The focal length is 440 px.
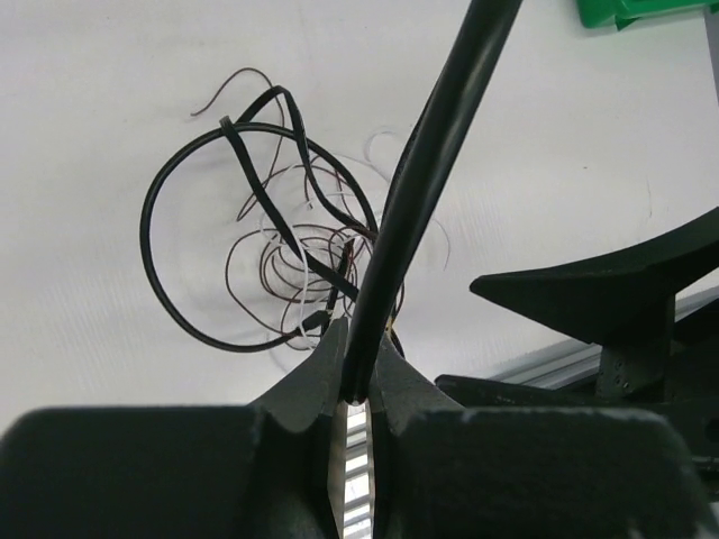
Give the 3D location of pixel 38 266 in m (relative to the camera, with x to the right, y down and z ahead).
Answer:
(-0.256, -0.008, 0.345)

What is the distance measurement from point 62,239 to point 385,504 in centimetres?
38.1

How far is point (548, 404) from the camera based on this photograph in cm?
18.0

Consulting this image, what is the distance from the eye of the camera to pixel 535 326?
1.566 ft

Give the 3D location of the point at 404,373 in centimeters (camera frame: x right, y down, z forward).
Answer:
(0.9, 2.1, 9.4)

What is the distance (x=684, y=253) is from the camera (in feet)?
0.605

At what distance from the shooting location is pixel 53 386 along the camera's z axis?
1.147 ft

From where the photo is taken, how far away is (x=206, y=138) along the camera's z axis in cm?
37.6

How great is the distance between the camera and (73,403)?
1.161 ft

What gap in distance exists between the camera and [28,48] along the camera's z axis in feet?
1.122

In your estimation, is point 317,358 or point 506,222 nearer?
point 317,358

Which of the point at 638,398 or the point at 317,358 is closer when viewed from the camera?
the point at 317,358

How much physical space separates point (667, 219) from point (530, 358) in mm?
251

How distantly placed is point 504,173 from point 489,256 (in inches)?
3.53

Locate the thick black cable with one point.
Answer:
(421,168)

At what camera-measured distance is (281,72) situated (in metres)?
0.396

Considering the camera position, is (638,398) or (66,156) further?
(66,156)

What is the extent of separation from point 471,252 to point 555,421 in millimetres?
433
